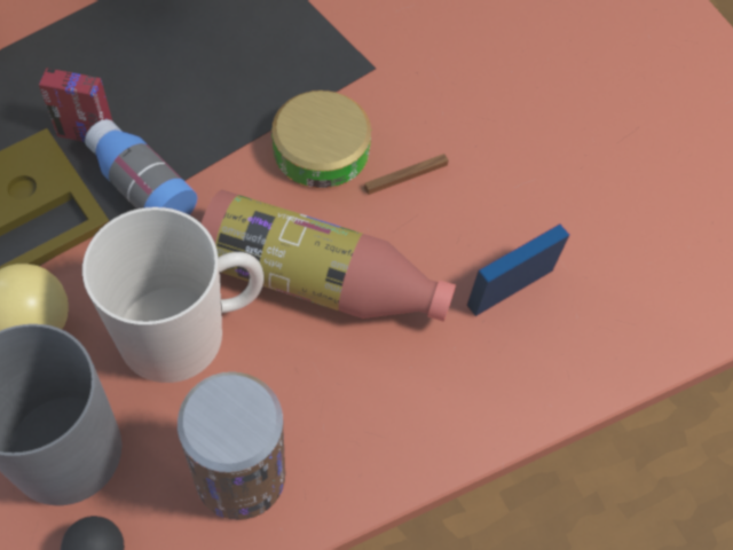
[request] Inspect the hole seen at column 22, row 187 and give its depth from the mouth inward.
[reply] Approx. 0.007 m
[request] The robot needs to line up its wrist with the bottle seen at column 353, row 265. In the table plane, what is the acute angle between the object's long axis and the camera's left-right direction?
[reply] Approx. 18 degrees
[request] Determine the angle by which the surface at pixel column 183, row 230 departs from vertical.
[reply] Approx. 2 degrees
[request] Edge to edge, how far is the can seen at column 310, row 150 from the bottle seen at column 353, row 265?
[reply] Approx. 0.050 m
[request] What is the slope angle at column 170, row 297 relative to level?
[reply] Approx. 0 degrees
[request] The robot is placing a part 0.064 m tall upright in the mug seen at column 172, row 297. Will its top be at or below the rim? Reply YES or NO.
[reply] YES
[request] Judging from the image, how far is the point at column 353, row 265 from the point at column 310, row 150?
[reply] Approx. 0.132 m
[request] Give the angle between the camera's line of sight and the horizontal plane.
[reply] Approx. 61 degrees
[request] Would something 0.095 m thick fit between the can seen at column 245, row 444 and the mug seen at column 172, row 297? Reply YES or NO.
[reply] NO
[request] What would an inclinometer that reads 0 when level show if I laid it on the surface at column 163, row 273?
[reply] Approx. 87 degrees
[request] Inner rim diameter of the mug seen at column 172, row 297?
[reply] Approx. 0.088 m
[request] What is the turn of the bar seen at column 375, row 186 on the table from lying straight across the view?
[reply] Approx. 26 degrees
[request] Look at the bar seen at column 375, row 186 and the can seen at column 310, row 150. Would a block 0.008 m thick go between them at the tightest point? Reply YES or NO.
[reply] YES
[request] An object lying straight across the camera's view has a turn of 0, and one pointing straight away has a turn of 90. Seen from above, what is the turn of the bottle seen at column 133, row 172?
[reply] Approx. 46 degrees
